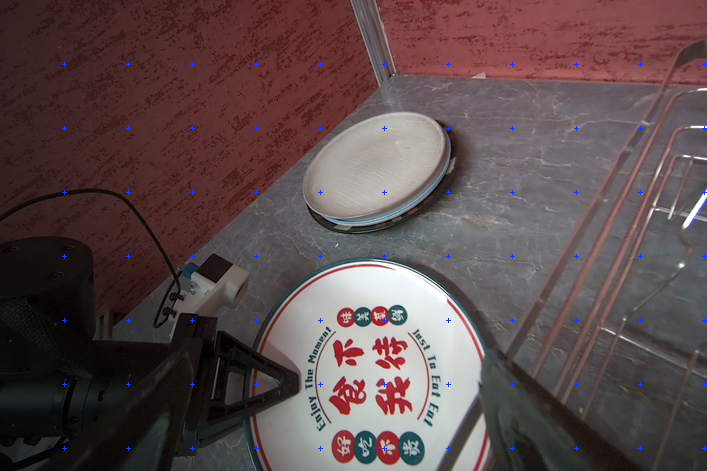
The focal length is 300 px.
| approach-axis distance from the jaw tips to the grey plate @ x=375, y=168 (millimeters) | 333 |
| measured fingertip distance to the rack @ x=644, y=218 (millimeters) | 318 |
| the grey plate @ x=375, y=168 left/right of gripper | right |
